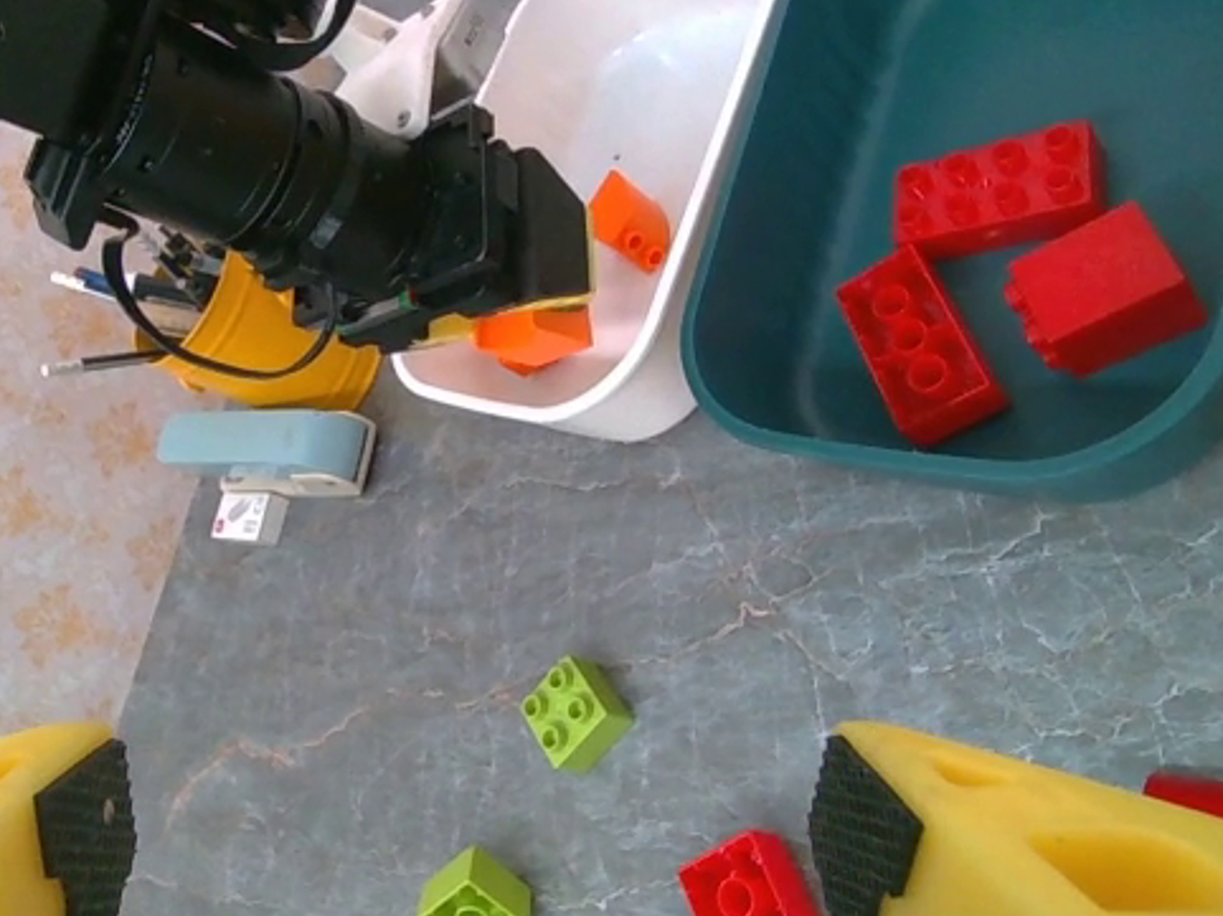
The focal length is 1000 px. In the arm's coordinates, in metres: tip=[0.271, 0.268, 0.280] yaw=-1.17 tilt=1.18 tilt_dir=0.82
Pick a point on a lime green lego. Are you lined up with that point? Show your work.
Lime green lego: pixel (475, 904)
Going straight down, the gripper lands at: (1187, 913)
Gap right in the image: about -0.227 m
Gap up in the image: about 0.011 m
Image right, in the arm's axes = (cos(yaw), sin(yaw)) = (cos(-1.17), sin(-1.17)) = (0.390, -0.921)
Image up, in the arm's axes = (-sin(yaw), cos(yaw)) = (0.921, 0.390)
Move = gap right * image right + gap up * image up = -0.227 * (0.390, -0.921) + 0.011 * (0.921, 0.390) = (-0.078, 0.213) m
Target = tip + move = (0.271, 0.268) + (-0.078, 0.213) = (0.193, 0.481) m
Length of the move = sqrt((-0.078)^2 + 0.213^2) = 0.227 m
Lined up (within 0.02 m)? 0.227 >= 0.02, so no
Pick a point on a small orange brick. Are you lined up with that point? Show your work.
Small orange brick: pixel (627, 224)
Going straight down, the gripper lands at: (1187, 913)
Gap right in the image: about -0.119 m
Gap up in the image: about 0.280 m
Image right, in the arm's axes = (cos(yaw), sin(yaw)) = (cos(-1.17), sin(-1.17)) = (0.390, -0.921)
Image up, in the arm's axes = (-sin(yaw), cos(yaw)) = (0.921, 0.390)
Move = gap right * image right + gap up * image up = -0.119 * (0.390, -0.921) + 0.280 * (0.921, 0.390) = (0.211, 0.219) m
Target = tip + move = (0.271, 0.268) + (0.211, 0.219) = (0.482, 0.487) m
Length of the move = sqrt(0.211^2 + 0.219^2) = 0.304 m
Lined up (within 0.02 m)? 0.304 >= 0.02, so no
